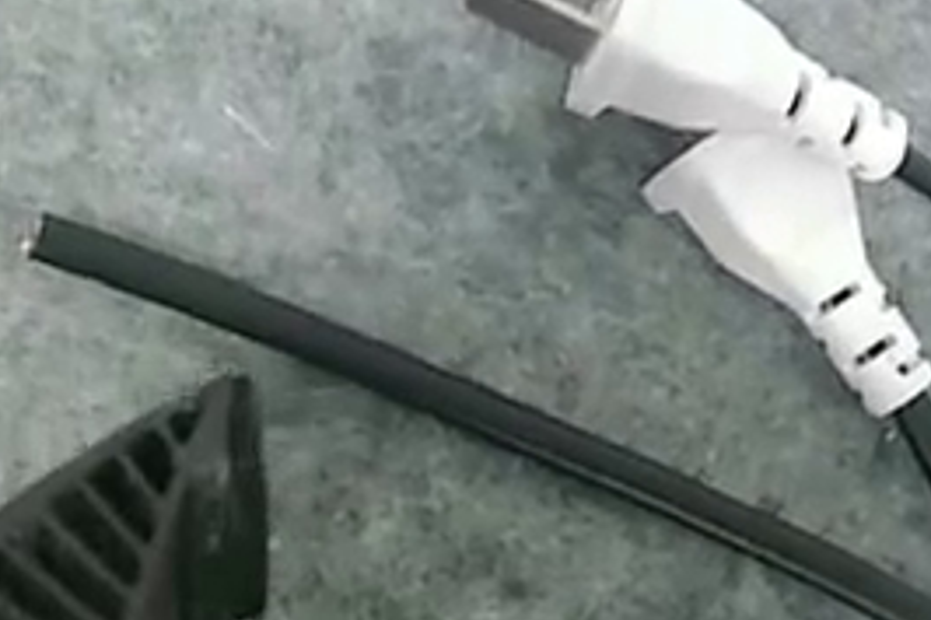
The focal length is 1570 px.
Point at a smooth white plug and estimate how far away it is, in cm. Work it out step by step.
Pixel: (768, 204)
Edge pixels: (704, 145), (923, 353)
Size in the image = √((923 − 704)² + (353 − 145)²) = 302 px
Physical size ≈ 3.4 cm
Depth = focal length × physical size ÷ size in the image = 1570 × 3.4 ÷ 302 = 17.7 cm
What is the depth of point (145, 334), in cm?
16.3
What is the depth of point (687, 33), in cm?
16.6
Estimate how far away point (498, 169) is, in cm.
17.9
